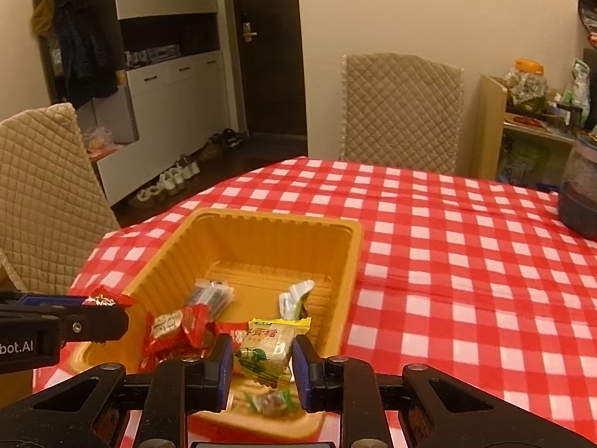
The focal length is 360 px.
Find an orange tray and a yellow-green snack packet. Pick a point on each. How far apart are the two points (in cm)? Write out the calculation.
Orange tray: pixel (259, 252), depth ≈ 46.2 cm
Yellow-green snack packet: pixel (267, 346), depth ≈ 14.6 cm
Difference in the image plane ≈ 4.2 cm
Depth difference = 46.2 - 14.6 = 31.6 cm
Straight-line distance = √(difference in the image plane² + depth difference²) = √(4.2² + 31.6²) = 31.9 cm
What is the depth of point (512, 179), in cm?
116.9
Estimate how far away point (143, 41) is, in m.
2.227
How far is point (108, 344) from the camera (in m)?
0.311
